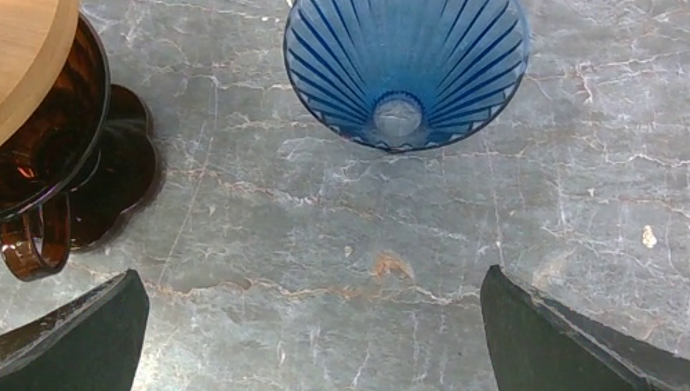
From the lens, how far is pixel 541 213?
0.295 meters

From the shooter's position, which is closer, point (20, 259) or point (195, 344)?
point (20, 259)

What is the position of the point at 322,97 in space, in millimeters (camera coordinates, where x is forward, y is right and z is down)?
(248, -10, -40)

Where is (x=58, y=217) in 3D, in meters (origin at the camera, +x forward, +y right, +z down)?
(0.244, -0.120, 0.009)

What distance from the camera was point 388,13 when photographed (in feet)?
0.888

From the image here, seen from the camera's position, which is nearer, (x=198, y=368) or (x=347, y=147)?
(x=198, y=368)

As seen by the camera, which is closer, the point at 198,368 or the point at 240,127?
the point at 198,368

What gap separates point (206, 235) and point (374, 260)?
86 millimetres

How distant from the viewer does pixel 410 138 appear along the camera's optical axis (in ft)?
0.962

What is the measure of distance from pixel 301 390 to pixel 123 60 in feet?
0.667

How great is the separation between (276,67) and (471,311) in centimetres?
16.3

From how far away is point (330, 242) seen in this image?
0.969 ft

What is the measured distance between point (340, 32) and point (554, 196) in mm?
131

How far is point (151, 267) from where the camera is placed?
0.296 m

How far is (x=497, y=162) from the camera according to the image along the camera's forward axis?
304 millimetres

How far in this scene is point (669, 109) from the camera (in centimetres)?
30.8

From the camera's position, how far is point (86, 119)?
0.740 ft

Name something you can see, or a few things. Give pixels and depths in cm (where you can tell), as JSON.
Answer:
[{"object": "blue ribbed translucent cone dripper", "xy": [406, 36], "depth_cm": 28.1}, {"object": "amber glass dripper", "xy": [33, 154]}]
